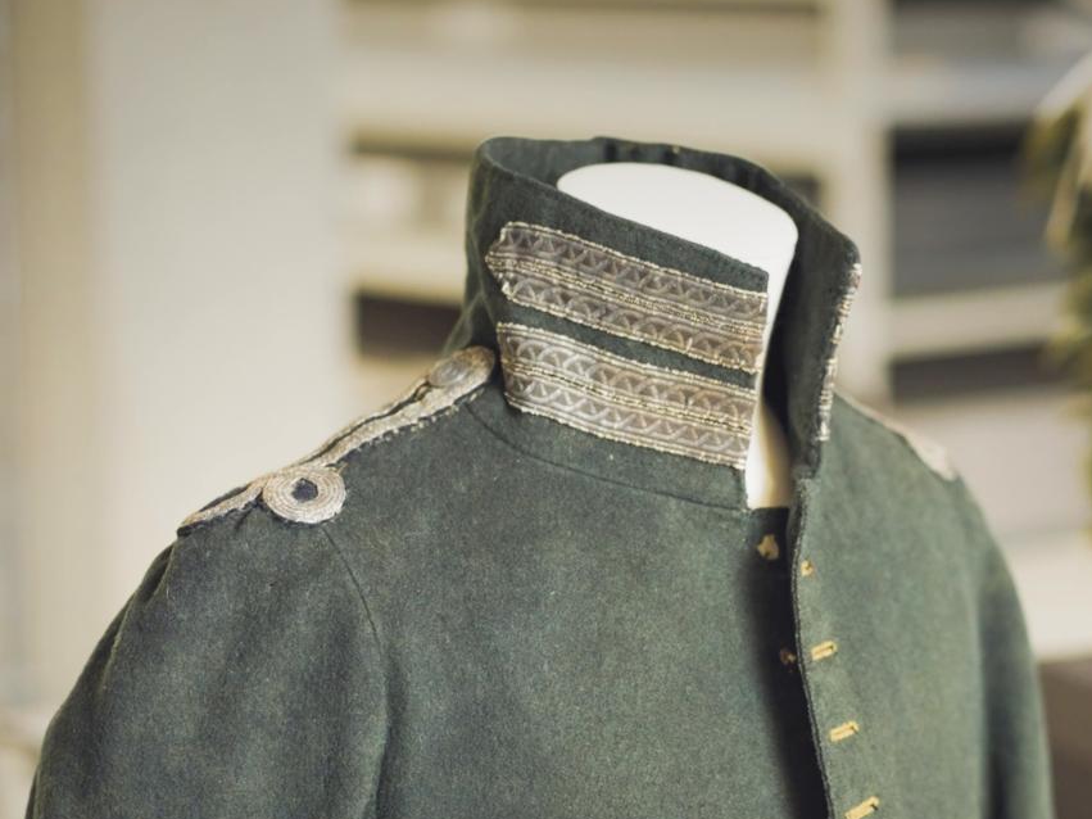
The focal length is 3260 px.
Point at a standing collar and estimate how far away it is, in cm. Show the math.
Pixel: (649, 310)
Edge pixels: (469, 227), (830, 390)
Size in the image = √((830 - 469)² + (390 - 227)²) = 396 px
Physical size ≈ 15.3 cm
Distance from the camera = focal length × physical size / size in the image = 3260 × 15.3 / 396 = 126.0 cm
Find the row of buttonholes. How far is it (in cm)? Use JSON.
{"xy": [857, 817], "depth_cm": 128.2}
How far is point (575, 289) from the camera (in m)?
1.239
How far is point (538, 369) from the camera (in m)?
1.245
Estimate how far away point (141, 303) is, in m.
1.919
